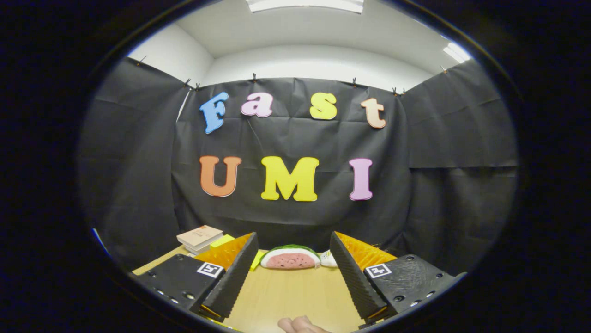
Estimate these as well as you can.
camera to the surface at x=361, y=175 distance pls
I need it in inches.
35 inches
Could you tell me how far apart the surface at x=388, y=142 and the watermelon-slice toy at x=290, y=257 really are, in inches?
40 inches
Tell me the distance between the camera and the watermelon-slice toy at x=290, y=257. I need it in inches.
23 inches
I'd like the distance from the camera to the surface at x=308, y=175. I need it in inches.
36 inches
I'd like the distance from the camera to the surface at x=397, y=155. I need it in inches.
35 inches
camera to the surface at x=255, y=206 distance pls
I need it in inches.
35 inches
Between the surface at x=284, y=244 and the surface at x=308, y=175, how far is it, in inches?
22 inches
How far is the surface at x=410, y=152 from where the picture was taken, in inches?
34 inches
